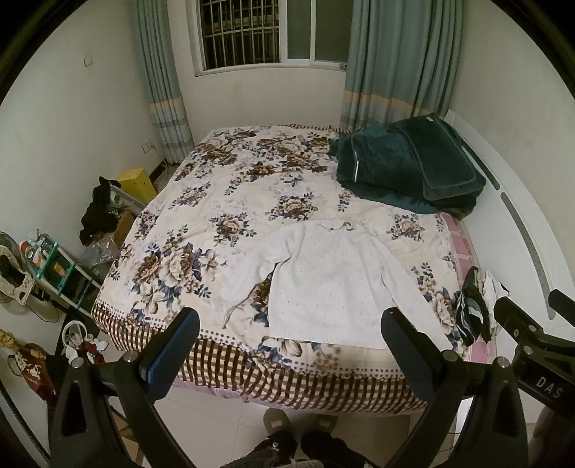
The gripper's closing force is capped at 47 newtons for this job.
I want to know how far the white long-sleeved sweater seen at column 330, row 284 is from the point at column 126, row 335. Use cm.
81.6 cm
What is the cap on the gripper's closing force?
The closing force is capped at 47 newtons.
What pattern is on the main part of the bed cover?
Brown and grey flowers
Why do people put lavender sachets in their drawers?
They make stored clothes smell pleasant and may help keep moths away.
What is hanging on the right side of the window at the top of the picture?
A grey-blue curtain
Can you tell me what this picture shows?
It shows a wide-angle view of a small room where a white long-sleeved top is laid out on a bed with a floral cover, with dark gripper parts in the foreground.
